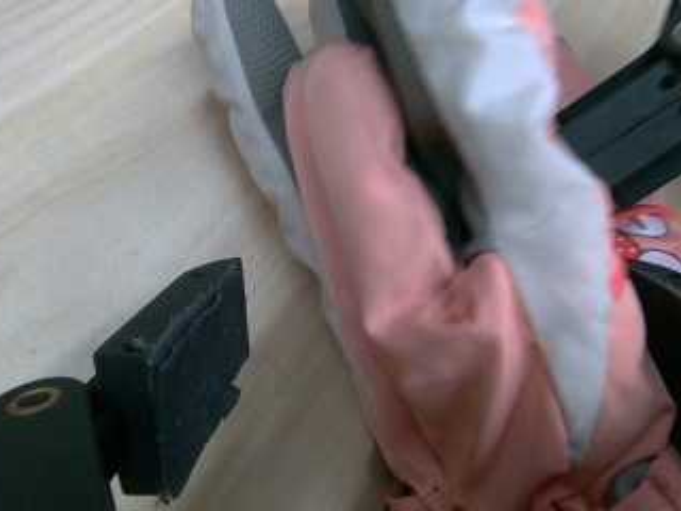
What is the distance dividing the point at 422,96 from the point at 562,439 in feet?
0.190

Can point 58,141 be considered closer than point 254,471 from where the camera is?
No

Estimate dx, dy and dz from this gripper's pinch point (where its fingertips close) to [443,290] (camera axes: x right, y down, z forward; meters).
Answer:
(-0.005, -0.002, -0.041)

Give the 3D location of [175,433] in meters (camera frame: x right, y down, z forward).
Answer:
(-0.025, 0.027, 0.072)

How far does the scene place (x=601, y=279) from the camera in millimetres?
64

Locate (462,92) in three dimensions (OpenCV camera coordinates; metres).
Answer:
(0.018, -0.023, 0.065)

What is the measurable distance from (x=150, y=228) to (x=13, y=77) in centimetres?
5.9

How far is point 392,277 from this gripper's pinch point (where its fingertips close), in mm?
38

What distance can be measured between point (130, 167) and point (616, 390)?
0.129 m

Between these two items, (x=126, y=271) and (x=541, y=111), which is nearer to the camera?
(x=541, y=111)

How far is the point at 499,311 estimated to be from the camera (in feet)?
0.214

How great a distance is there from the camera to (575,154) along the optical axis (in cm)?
9.4

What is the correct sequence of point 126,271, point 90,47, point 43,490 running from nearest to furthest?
point 43,490 < point 126,271 < point 90,47

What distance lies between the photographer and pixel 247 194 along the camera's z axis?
138 mm

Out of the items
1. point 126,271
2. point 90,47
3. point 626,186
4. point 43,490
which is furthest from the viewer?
point 90,47

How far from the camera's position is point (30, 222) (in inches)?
4.86

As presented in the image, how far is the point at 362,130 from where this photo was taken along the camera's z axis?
8.4 cm

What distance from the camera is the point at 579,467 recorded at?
67 millimetres

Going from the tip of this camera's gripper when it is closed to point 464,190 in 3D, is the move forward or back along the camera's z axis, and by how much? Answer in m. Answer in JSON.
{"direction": "back", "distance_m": 0.026}

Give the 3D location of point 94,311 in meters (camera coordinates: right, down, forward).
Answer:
(-0.060, 0.014, 0.119)

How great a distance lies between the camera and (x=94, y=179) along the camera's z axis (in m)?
0.131

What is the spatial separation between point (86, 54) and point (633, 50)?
229 mm

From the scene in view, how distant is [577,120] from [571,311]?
0.166ft

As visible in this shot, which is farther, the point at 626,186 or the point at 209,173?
the point at 209,173

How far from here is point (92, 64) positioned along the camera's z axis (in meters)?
0.144

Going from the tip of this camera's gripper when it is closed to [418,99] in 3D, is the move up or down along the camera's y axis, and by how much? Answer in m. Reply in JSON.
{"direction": "up", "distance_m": 0.033}
